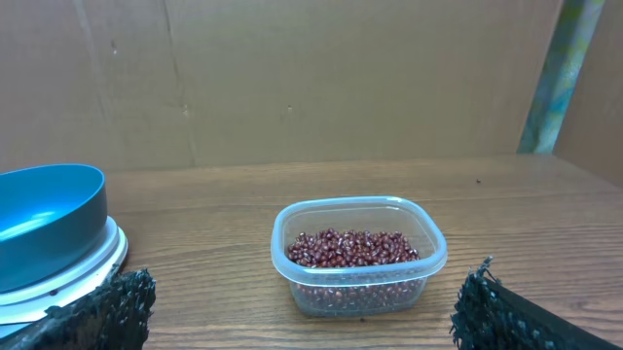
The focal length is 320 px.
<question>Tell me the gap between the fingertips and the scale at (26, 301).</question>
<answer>The separation between the fingertips and the scale measures 33.9 cm.</answer>
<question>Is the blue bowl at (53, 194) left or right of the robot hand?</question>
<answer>Relative to my fingers, the blue bowl is on my left.</answer>
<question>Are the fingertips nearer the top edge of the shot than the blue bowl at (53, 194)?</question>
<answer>No.</answer>
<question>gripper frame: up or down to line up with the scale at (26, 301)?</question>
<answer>In gripper coordinates, the vertical direction toward the scale at (26, 301) is down.</answer>
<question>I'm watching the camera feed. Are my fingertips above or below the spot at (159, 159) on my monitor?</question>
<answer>The fingertips appear below the spot at (159, 159) in the picture.</answer>
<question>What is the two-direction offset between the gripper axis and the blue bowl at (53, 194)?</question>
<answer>The in-plane displacement from the gripper axis to the blue bowl at (53, 194) amounts to 31.6 cm to the left and 11.2 cm down.</answer>
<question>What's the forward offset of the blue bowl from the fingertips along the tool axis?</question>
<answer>The blue bowl lies ahead of the gripper tips, along the gripper axis, by 26.5 cm.</answer>
